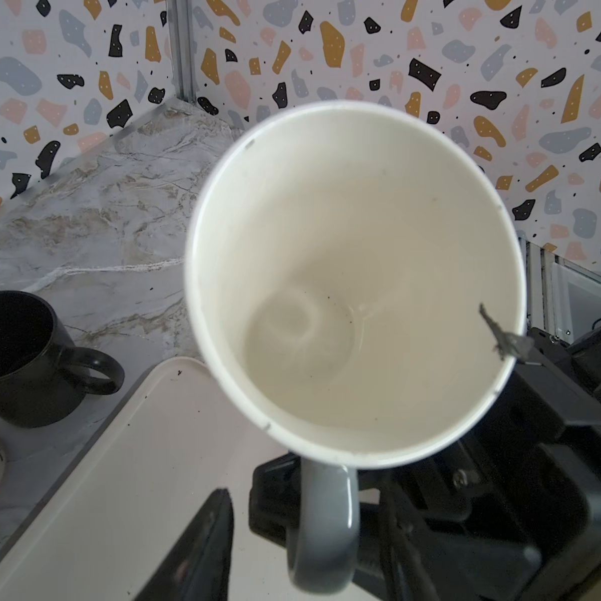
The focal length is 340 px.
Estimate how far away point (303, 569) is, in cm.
8.3
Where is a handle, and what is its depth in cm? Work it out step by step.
Position in the image: (322, 543)
Endpoints: (299, 524), (358, 529)
Size in pixels = √((358 − 299)² + (529 − 524)²) = 59 px
Actual size ≈ 1.5 cm
Distance = focal length × actual size ÷ size in pixels = 340 × 1.5 ÷ 59 = 8.6 cm
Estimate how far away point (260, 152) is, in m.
0.081
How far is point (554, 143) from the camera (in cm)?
55.1
